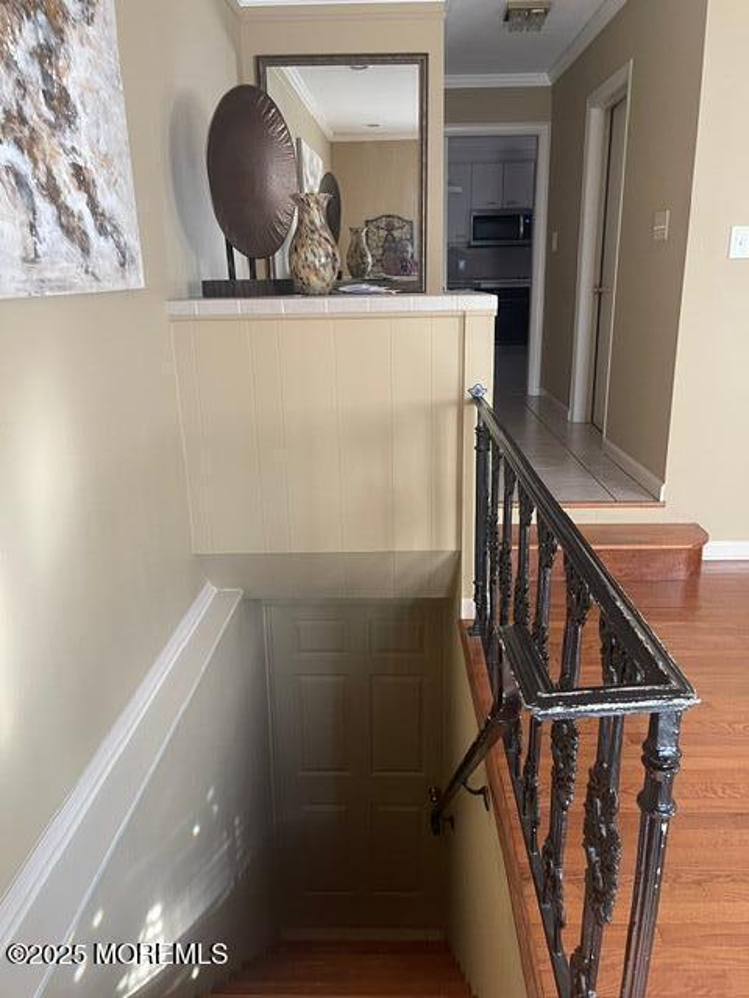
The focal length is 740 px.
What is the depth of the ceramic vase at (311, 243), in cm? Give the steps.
Edges: (310, 191), (316, 295)
Actual span ≈ 34.2 cm
Span in the image = sqrt((316 - 310)^2 + (295 - 191)^2) = 104 px
Depth = focal length * actual span / span in the image = 740 * 34.2 / 104 = 243.3 cm
